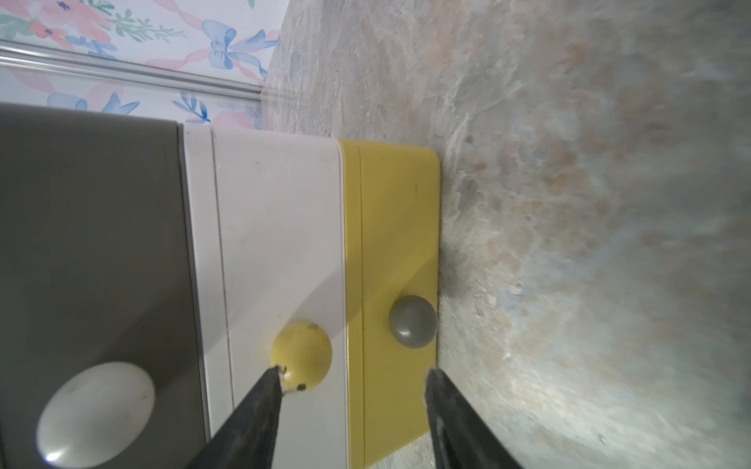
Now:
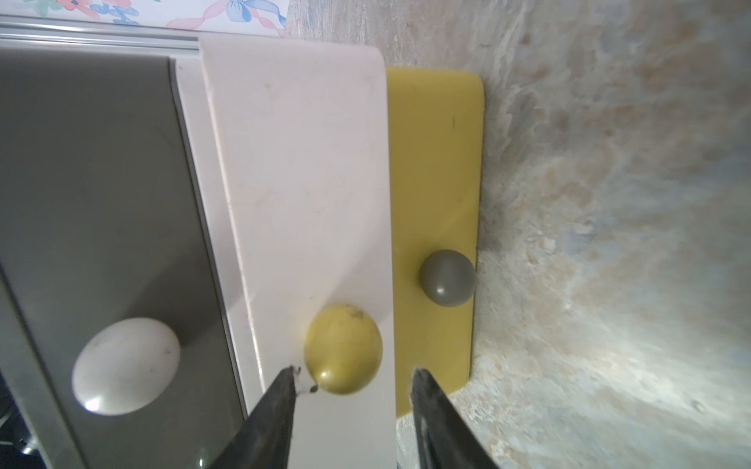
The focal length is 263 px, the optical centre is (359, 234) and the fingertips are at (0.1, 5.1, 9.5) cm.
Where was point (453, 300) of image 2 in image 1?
[417, 342]
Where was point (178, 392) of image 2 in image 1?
[152, 444]
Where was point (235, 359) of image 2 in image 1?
[207, 405]
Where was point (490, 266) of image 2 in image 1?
[446, 316]
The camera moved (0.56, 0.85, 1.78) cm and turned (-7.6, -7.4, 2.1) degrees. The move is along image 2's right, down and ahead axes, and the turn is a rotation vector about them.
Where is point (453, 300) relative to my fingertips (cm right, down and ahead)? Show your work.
In image 1: (417, 342)
Lens distortion: small, but non-square pixels can throw off triangulation
Depth by eye ≈ 13.3 cm
Right of the camera ≈ 4.8 cm
Down from the camera ≈ 3.1 cm
Offset = (right, down, depth) - fingertips = (4.8, 3.1, 13.3) - (0.1, 5.1, 9.5) = (4.7, -2.0, 3.8) cm
Between the fingers? no
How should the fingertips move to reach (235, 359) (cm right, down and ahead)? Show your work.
In image 1: (207, 405)
Lens distortion: small
Corrected for the turn = (207, 405) rotated by (7.6, 7.4, -2.1) degrees = (263, 355)
Shift in x = 263 - 235 = 28 px
Pixels from centre = 263 - 359 = -96 px
Depth = (focal length · move right - pixels from centre · move ahead) / shift = (263 · 0.56 - (-96) · 1.78) / 28 = (147.28 - (-170.88)) / 28 = 318.16 / 28 = 11.4 cm
Right of the camera ≈ -5.3 cm
Down from the camera ≈ 5.0 cm
Offset = (right, down, depth) - fingertips = (-5.3, 5.0, 11.4) - (0.1, 5.1, 9.5) = (-5.4, -0.1, 1.9) cm
Between the fingers? no
